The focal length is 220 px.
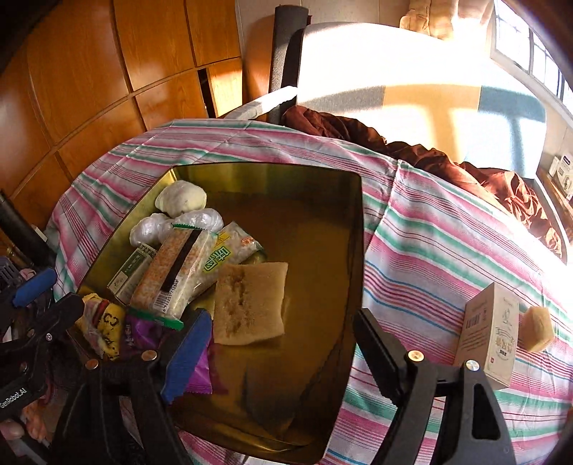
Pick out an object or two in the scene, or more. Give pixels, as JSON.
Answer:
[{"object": "small sponge cube", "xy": [537, 328]}, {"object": "carton", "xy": [491, 336]}]

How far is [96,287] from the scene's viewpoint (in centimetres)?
18.9

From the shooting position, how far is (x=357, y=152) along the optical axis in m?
0.36

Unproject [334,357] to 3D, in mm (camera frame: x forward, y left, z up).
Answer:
(167, -45, -92)

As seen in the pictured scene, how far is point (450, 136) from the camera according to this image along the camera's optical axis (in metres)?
0.56

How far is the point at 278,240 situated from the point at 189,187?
5.40 inches

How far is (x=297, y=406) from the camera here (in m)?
0.14

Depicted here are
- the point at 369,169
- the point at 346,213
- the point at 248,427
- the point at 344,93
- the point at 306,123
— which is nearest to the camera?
the point at 248,427

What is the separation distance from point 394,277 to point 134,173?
0.55 metres

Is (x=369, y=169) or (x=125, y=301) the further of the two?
(x=369, y=169)

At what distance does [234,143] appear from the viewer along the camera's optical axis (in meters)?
0.41

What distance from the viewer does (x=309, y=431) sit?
0.13 m

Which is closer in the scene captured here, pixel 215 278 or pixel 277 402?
pixel 277 402

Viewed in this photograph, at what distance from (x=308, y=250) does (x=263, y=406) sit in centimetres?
16.2

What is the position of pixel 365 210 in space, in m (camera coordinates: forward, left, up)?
(0.264, -0.107, 0.051)

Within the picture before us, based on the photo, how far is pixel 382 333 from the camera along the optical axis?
0.08m

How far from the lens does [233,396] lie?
15.2 cm

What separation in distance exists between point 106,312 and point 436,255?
36.0cm
